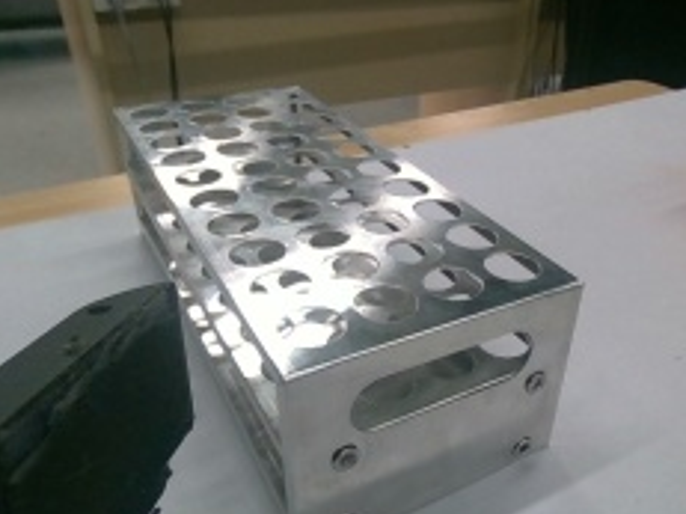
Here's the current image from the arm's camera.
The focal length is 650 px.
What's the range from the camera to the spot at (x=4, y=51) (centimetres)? About 388.3cm.
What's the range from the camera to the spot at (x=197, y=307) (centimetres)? About 28.4cm.
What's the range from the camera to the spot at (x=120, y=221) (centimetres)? About 41.2cm.
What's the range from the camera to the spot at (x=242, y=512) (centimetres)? About 21.7cm.
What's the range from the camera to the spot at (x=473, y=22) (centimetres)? About 184.3cm.
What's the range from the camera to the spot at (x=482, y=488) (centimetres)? About 21.8cm.
